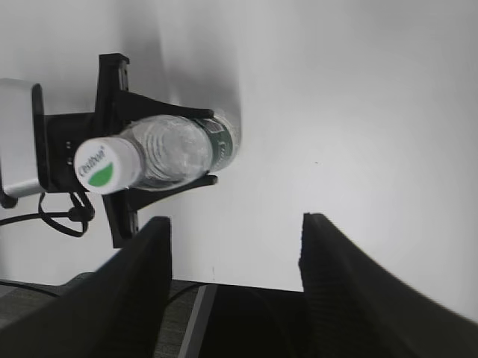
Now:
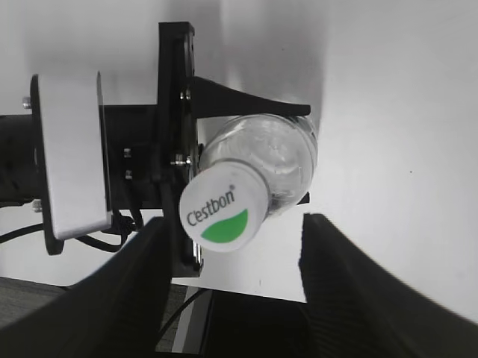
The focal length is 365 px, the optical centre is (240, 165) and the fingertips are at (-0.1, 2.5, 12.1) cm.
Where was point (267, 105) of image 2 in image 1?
[175, 109]
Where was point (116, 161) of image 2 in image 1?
[61, 151]
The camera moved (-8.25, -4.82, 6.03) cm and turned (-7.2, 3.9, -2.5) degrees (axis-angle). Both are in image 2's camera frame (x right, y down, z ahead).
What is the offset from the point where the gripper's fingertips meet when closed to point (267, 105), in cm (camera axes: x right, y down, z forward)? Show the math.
In image 1: (175, 109)
Lens distortion: small
Without the rotation = (175, 109) rotated by (7.2, -3.9, 2.5) degrees = (150, 56)
Shift in x = 150 - 267 = -117 px
Pixels from centre = 150 - 240 = -90 px
Depth = (focal length * move right - pixels from centre * move ahead) / shift = (365 * (-8.25) - (-90) * 6.03) / (-117) = (-3011.25 - (-542.7)) / (-117) = -2468.55 / (-117) = 21.1 cm
Right of the camera = (x - centre x) * depth / focal length = (267 - 240) * 21.1 / 365 = 1.6 cm
Down from the camera = (y - centre y) * depth / focal length = (105 - 165) * 21.1 / 365 = -3.5 cm
Offset = (right, down, depth) - fingertips = (1.6, -3.5, 21.1) - (-0.1, 2.5, 12.1) = (1.7, -6.0, 9.0) cm
Between the fingers? no
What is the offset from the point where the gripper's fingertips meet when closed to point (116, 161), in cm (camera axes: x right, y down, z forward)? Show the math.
In image 1: (61, 151)
Lens distortion: small
Without the rotation = (61, 151) rotated by (7.2, -3.9, 2.5) degrees = (28, 94)
Shift in x = 28 - 116 = -88 px
Pixels from centre = 28 - 240 = -212 px
Depth = (focal length * move right - pixels from centre * move ahead) / shift = (365 * (-8.25) - (-212) * 6.03) / (-88) = (-3011.25 - (-1278.36)) / (-88) = -1732.89 / (-88) = 19.7 cm
Right of the camera = (x - centre x) * depth / focal length = (116 - 240) * 19.7 / 365 = -6.7 cm
Down from the camera = (y - centre y) * depth / focal length = (161 - 165) * 19.7 / 365 = -0.2 cm
Offset = (right, down, depth) - fingertips = (-6.7, -0.2, 19.7) - (-0.1, 2.5, 12.1) = (-6.6, -2.7, 7.6) cm
Between the fingers? no
